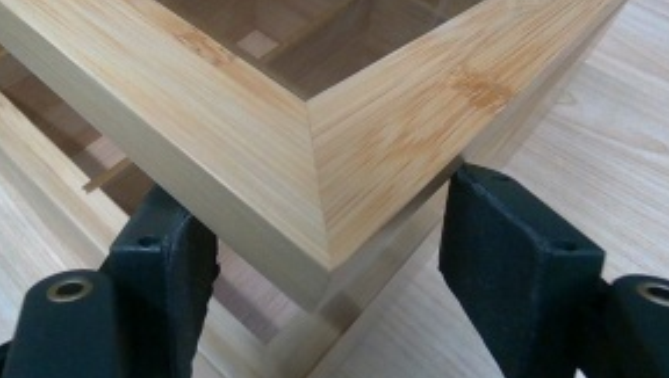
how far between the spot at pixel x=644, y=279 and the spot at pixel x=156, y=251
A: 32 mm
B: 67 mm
B: 67 mm
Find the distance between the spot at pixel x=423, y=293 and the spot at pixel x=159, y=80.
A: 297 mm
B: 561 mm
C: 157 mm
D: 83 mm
C: 157 mm
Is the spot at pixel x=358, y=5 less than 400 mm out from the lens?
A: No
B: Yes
B: Yes
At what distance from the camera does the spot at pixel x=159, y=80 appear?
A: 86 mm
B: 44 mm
A: 86 mm
